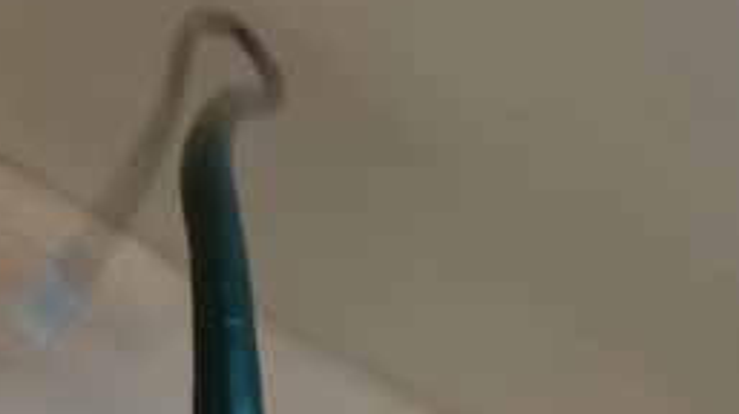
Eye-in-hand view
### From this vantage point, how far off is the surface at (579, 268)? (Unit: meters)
Depth: 0.590 meters.

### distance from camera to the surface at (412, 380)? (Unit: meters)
Looks like 0.718 meters.

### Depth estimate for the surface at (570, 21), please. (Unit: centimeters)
The depth is 47.2 centimeters.

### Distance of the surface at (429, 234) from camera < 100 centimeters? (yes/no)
Yes

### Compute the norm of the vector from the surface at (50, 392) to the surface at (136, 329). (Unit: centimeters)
Somewhere around 7.7 centimeters.

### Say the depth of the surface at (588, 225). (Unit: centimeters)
Approximately 56.4 centimeters.

